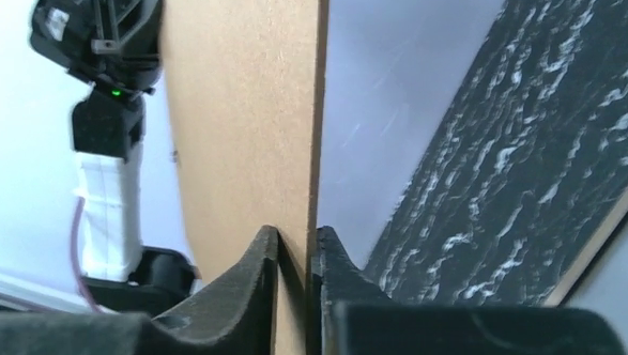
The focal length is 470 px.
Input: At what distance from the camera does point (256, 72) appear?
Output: 14.0cm
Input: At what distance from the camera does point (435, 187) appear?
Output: 81.0cm
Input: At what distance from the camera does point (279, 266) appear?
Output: 10.4cm
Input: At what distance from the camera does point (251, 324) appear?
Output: 7.0cm
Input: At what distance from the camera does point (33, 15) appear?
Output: 43.9cm
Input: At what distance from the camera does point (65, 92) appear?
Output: 84.7cm
